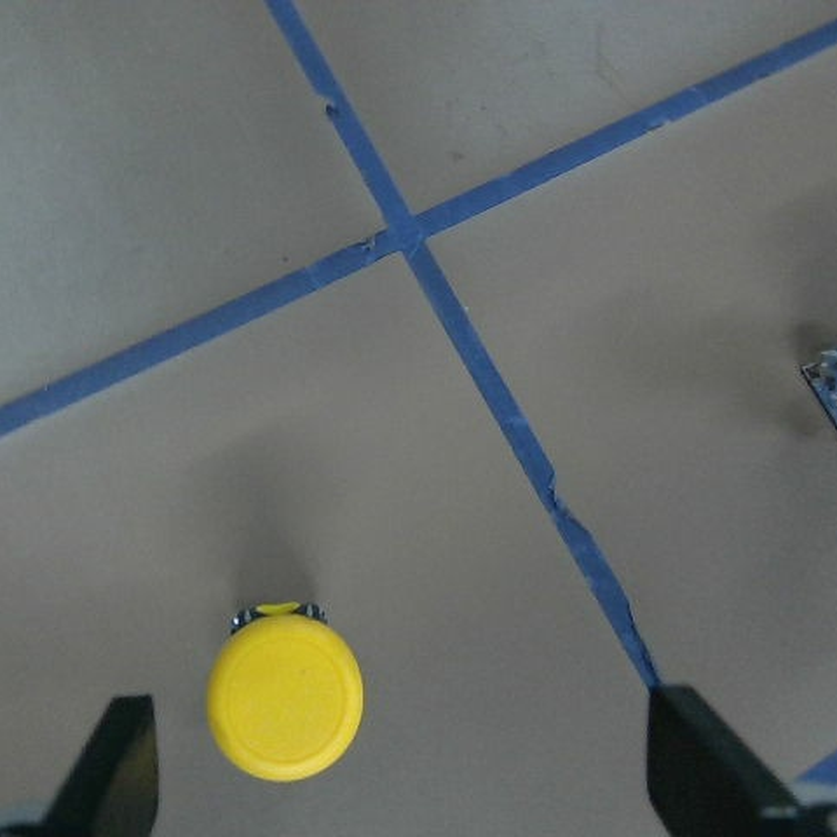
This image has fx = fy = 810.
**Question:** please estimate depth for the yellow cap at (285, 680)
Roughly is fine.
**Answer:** about 20 centimetres

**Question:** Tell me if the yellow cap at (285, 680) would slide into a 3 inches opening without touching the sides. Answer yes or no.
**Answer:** yes

